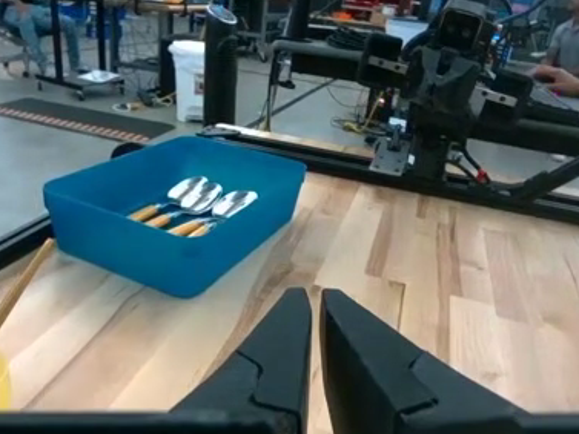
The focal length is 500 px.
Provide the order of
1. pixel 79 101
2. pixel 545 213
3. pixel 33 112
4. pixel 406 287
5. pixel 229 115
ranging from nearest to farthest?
pixel 406 287, pixel 545 213, pixel 229 115, pixel 33 112, pixel 79 101

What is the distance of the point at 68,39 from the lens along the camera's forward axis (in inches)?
174.25

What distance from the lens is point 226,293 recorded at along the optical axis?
46.0 cm

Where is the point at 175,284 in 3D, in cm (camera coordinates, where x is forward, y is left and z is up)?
(43.4, 10.1, -6.0)

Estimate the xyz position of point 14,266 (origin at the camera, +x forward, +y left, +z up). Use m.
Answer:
(0.457, 0.260, -0.047)

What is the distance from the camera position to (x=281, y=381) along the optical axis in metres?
0.064

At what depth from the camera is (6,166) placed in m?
2.831

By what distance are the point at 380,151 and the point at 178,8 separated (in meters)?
4.213

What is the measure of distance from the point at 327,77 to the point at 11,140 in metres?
2.860

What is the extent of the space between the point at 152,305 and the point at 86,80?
4.490m

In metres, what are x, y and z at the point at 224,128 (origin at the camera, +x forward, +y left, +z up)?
(0.912, 0.120, 0.163)

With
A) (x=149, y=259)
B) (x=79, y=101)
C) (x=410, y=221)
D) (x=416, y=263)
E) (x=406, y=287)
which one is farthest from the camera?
(x=79, y=101)

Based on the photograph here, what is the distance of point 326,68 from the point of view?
112.8 cm

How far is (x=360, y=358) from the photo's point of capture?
0.239 ft

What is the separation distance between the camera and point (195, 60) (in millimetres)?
3536

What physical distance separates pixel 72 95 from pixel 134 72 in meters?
0.690

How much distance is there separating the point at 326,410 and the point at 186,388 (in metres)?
0.099

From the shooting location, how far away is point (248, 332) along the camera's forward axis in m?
0.412

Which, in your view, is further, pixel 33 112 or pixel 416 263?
pixel 33 112

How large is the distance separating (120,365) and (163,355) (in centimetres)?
3.2

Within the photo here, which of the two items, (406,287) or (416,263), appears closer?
(406,287)

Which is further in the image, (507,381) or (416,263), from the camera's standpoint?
(416,263)

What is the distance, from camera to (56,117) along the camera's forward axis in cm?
374.0
